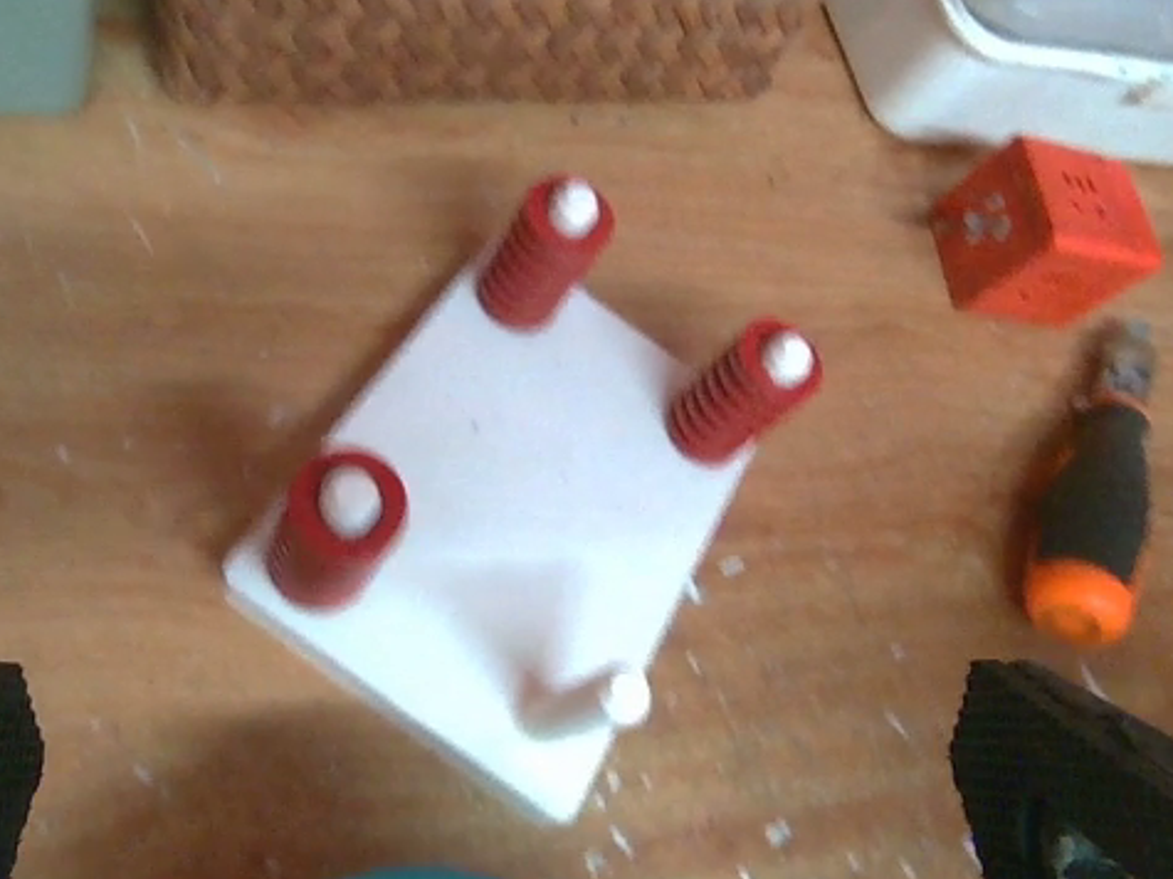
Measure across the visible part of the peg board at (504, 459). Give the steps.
Actual size ~ 12.4 cm
Endpoints: (378, 371), (691, 591)
Size in the image = sqrt((691 - 378)**2 + (591 - 371)**2) = 383 px
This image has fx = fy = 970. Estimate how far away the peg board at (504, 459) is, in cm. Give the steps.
Distance = focal length * actual size / size in the image = 970 * 12.4 / 383 = 31.4 cm
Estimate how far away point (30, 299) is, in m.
0.30
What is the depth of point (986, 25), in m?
0.41
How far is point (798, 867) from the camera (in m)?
0.29
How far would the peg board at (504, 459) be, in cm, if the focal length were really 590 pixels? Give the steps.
Distance = focal length * actual size / size in the image = 590 * 12.4 / 383 = 19.1 cm
